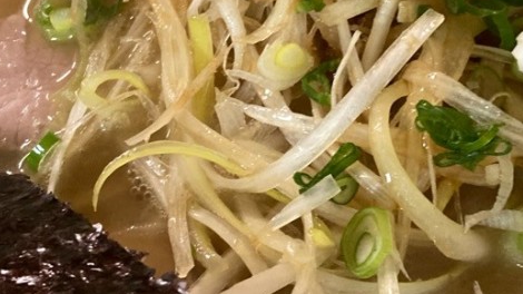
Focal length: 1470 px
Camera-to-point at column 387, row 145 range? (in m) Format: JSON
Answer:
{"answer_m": 0.262}
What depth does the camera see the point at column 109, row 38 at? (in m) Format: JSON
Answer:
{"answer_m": 0.293}
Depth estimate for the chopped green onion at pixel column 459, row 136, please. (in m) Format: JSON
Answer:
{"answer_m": 0.258}
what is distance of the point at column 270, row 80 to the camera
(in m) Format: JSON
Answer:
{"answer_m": 0.270}
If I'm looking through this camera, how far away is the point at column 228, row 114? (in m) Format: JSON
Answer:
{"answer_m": 0.272}
